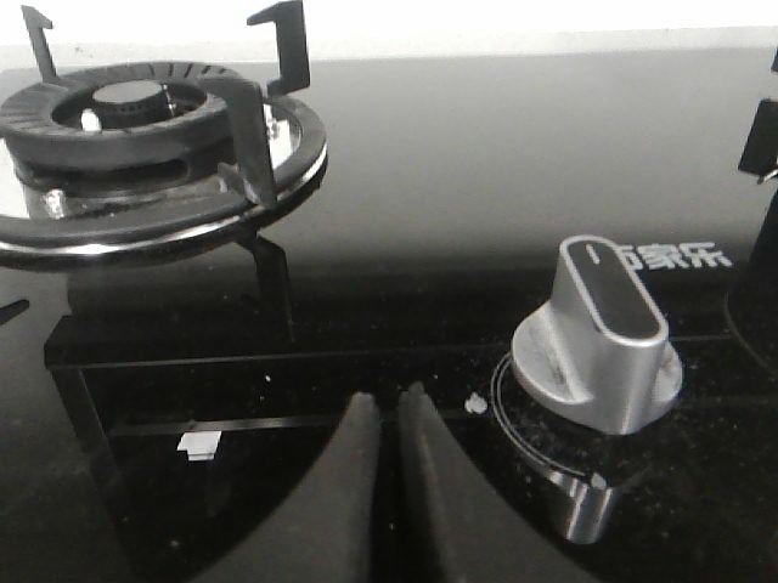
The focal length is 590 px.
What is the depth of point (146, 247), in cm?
24.6
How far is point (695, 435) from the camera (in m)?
0.158
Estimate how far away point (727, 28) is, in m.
0.570
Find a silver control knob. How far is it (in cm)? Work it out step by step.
Position in the image: (596, 358)
Edge pixels: (567, 419), (639, 281)
Apparent size = √((639 - 567)² + (419 - 281)²) = 156 px
Actual size ≈ 3.8 cm
Depth = focal length · actual size / apparent size = 590 · 3.8 / 156 = 14.4 cm
